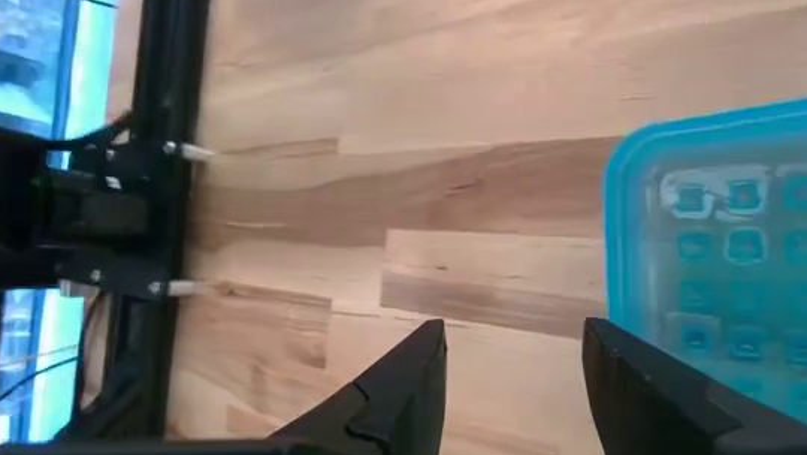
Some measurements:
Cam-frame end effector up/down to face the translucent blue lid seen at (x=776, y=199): Up
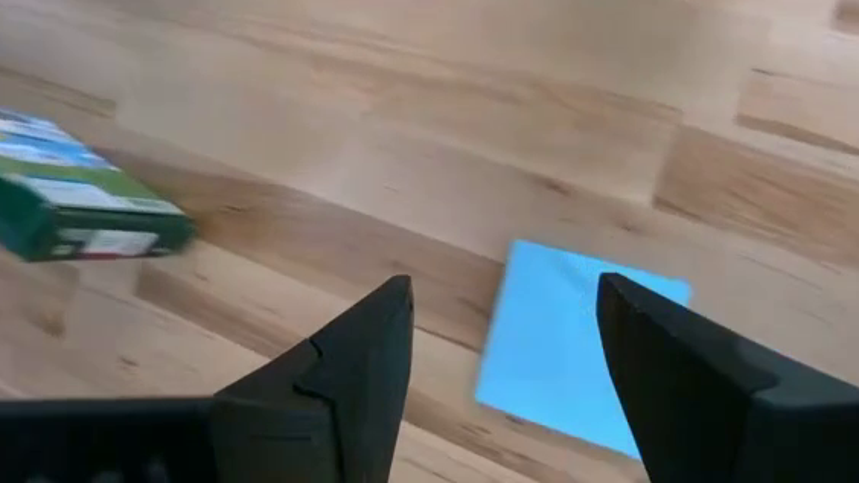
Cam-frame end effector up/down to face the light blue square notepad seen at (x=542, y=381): Down
